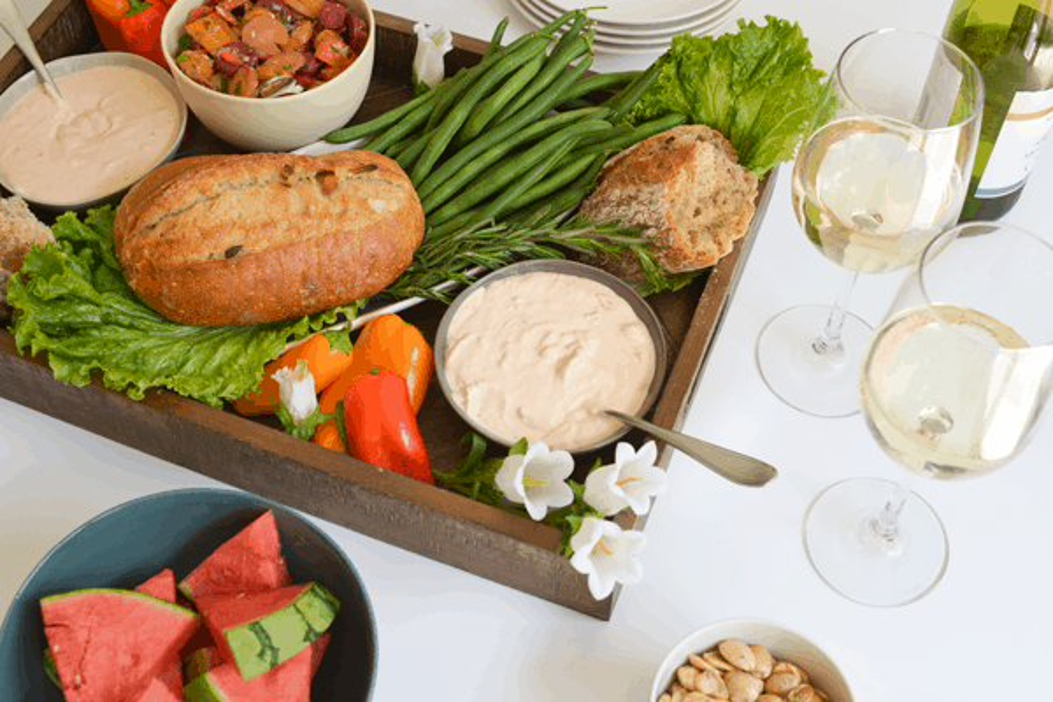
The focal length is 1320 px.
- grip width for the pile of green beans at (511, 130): 0.096 m.
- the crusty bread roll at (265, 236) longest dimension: 0.144 m.
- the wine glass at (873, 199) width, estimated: 0.074 m.
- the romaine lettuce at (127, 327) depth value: 0.629 m.
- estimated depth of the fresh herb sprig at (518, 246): 0.659 m.
